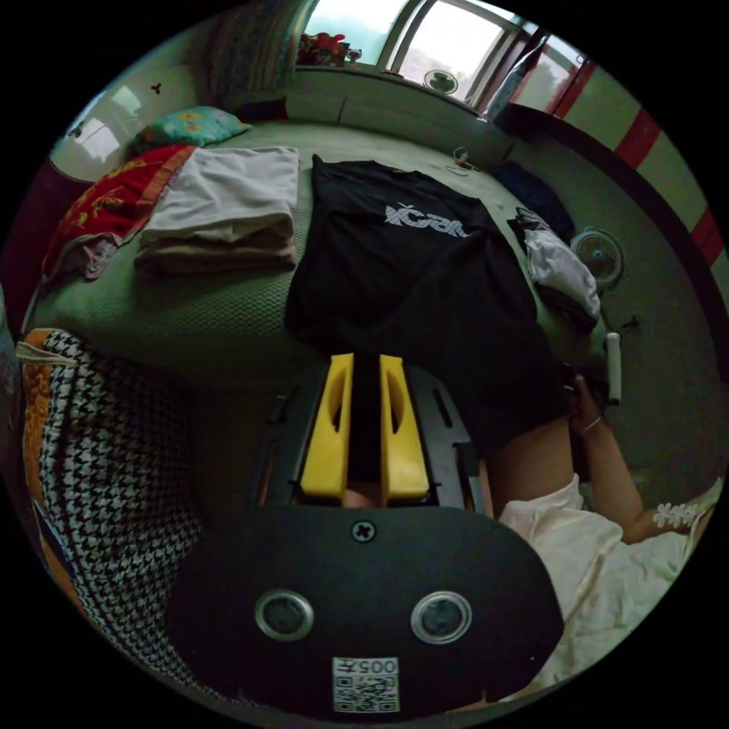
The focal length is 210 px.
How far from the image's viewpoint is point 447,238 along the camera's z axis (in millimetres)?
512

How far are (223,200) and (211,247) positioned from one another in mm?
115

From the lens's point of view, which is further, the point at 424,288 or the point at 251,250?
the point at 424,288

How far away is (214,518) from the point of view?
600 millimetres

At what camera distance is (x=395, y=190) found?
54.5cm

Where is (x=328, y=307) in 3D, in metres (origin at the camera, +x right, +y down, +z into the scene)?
(-0.070, -0.111, 0.365)

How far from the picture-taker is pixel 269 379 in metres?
0.43

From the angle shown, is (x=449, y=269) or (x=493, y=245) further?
(x=493, y=245)

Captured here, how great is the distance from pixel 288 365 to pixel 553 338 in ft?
2.50

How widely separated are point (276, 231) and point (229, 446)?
771 mm

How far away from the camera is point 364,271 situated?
0.40 metres

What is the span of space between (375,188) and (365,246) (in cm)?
31.2

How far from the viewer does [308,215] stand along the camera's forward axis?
41.4cm

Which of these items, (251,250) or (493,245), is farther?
(493,245)

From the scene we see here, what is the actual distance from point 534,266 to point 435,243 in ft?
1.21

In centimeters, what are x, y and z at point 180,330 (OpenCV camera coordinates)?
(-33.8, -7.0, 29.1)

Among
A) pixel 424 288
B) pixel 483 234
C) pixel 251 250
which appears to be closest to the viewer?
pixel 251 250

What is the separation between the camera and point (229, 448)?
70.2 centimetres

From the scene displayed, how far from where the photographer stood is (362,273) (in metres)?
0.39

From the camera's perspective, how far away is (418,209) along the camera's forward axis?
0.54 metres

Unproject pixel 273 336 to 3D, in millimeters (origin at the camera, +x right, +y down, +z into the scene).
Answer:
(-166, -58, 352)

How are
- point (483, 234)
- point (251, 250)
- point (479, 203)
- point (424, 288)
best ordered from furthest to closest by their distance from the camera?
point (479, 203), point (483, 234), point (424, 288), point (251, 250)

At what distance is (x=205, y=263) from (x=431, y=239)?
0.52 meters
